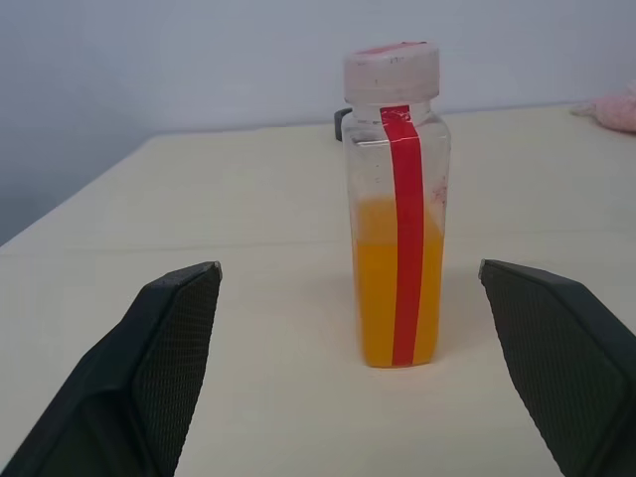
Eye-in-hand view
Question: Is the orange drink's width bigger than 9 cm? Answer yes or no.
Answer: No.

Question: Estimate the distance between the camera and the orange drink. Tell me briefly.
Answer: Approximately 18.4 cm.

